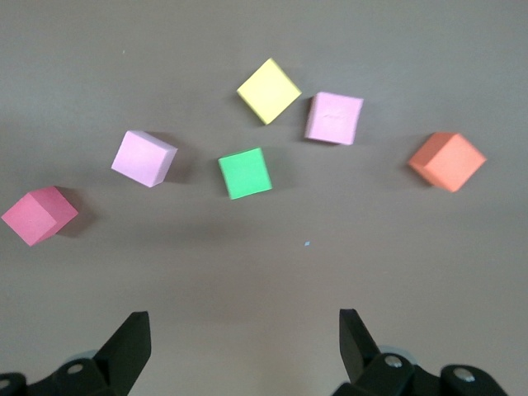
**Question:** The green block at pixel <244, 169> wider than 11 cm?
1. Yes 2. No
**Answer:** 2

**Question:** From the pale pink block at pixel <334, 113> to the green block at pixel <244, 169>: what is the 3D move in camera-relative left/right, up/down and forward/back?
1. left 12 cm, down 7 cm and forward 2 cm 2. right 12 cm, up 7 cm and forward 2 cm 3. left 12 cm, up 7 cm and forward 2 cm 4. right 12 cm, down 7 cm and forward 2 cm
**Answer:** 1

